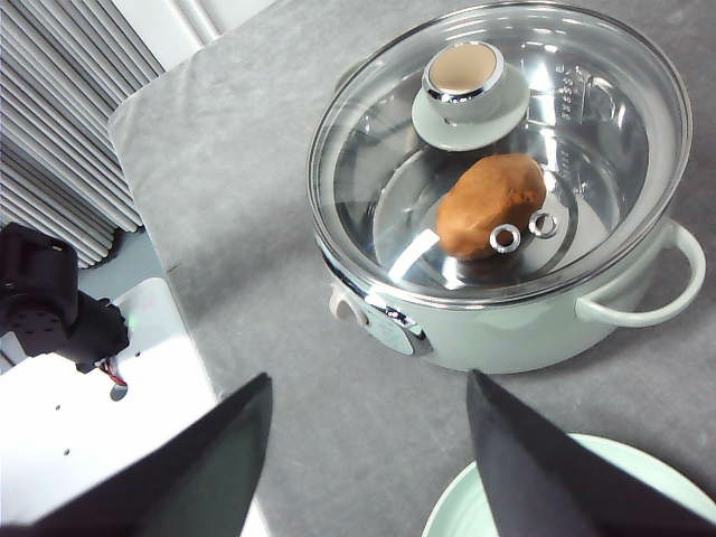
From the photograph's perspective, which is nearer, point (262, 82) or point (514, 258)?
point (514, 258)

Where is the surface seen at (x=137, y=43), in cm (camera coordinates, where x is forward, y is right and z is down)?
(134.1, -60.9, -59.1)

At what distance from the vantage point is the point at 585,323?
0.305m

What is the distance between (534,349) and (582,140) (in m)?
0.174

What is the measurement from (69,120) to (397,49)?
124.9cm

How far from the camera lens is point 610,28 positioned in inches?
12.87

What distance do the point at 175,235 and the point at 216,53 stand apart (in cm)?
30.3

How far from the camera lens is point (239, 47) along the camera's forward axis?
2.316ft

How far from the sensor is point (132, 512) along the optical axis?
6.9cm

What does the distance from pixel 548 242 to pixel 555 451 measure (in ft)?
1.075

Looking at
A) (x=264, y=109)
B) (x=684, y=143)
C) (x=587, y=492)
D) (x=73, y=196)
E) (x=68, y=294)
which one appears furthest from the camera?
(x=73, y=196)

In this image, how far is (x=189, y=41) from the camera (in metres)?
1.361

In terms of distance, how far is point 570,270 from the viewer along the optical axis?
0.900ft

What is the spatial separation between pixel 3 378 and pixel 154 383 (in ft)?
0.641

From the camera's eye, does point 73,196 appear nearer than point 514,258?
No

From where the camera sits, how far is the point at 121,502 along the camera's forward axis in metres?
0.071

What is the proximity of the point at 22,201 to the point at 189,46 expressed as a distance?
61.0cm

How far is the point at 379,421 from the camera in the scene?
40.3 centimetres

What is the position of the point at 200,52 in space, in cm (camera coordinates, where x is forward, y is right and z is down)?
(72.9, -23.9, -30.8)

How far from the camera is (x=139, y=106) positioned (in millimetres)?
706

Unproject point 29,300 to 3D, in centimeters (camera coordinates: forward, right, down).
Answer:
(41.2, -27.4, 2.7)

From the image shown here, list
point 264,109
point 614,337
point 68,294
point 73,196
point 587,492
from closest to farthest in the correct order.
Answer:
point 587,492 → point 614,337 → point 68,294 → point 264,109 → point 73,196

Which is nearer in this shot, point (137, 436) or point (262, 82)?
point (137, 436)
